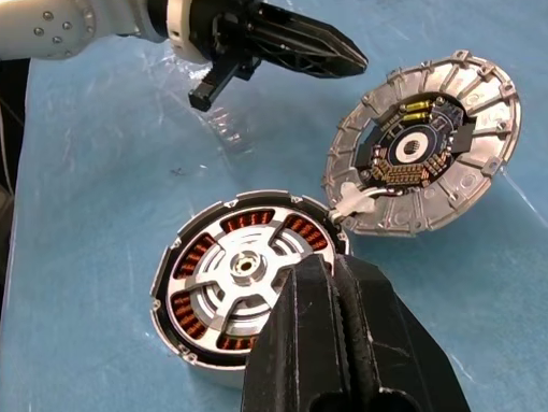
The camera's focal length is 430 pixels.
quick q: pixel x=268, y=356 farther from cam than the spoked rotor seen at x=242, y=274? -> No
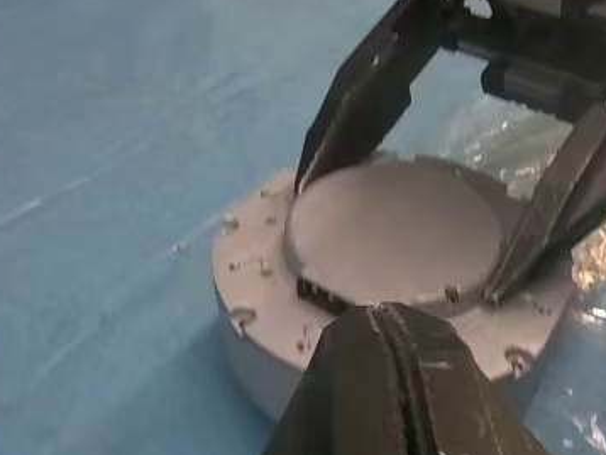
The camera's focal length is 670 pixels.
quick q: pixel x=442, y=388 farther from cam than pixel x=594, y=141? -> No
